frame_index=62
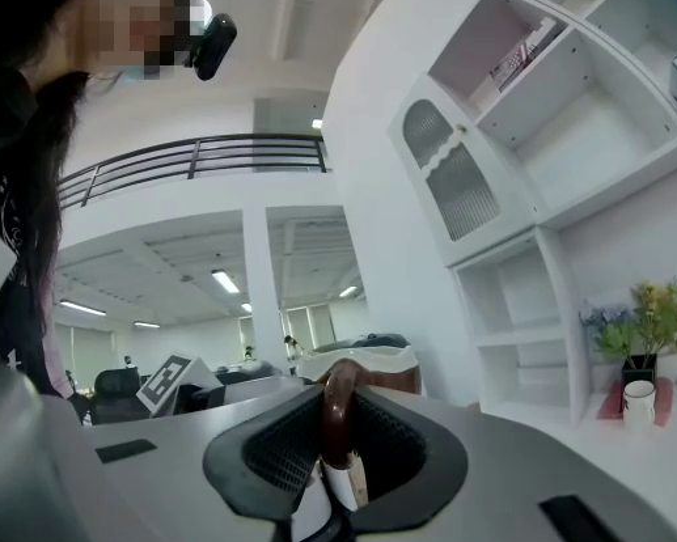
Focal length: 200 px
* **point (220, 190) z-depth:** 1.72 meters
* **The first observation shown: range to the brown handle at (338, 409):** 0.09 meters
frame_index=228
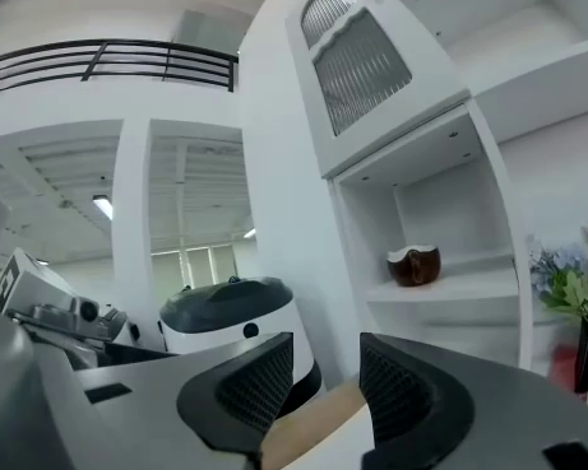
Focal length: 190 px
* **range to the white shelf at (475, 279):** 0.21 meters
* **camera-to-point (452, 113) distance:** 0.18 meters
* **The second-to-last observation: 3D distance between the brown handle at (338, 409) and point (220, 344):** 6.32 meters
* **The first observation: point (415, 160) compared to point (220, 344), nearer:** point (415, 160)
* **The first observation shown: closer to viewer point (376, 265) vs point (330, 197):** point (376, 265)
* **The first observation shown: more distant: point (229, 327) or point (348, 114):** point (229, 327)
